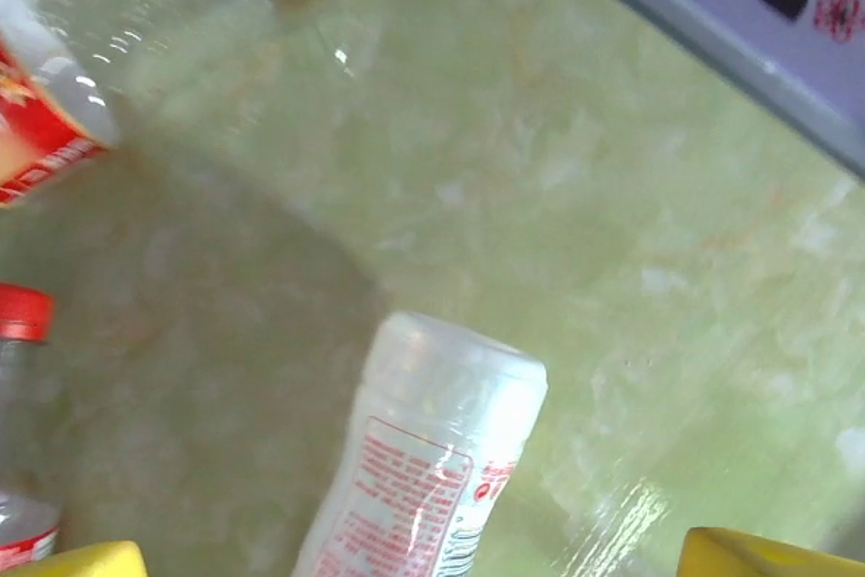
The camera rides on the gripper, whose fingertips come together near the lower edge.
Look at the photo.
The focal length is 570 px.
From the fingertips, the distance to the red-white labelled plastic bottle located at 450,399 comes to 7.0 cm.
